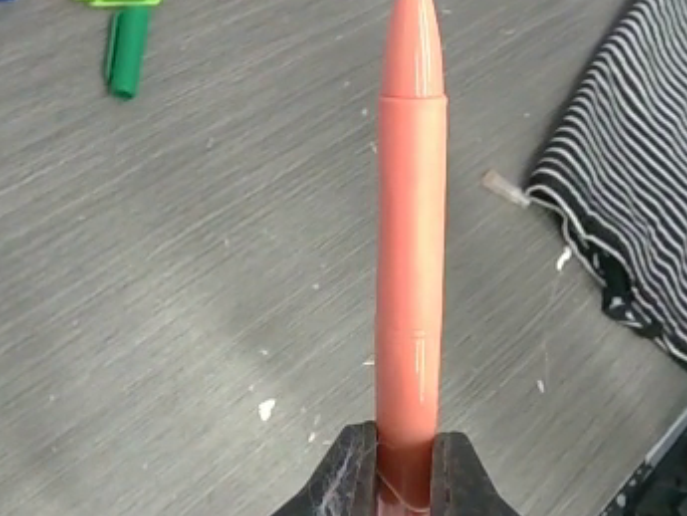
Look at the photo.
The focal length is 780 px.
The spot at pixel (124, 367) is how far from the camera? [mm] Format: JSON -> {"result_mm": 346}
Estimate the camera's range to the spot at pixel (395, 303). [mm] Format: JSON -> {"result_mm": 127}
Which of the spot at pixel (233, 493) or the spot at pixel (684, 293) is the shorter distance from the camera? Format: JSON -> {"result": "spot at pixel (233, 493)"}
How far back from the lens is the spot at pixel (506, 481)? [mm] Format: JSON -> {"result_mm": 444}
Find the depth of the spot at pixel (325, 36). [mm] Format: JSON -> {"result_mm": 434}
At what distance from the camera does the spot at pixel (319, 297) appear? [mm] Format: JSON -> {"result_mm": 402}
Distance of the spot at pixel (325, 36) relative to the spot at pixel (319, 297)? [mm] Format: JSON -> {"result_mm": 141}
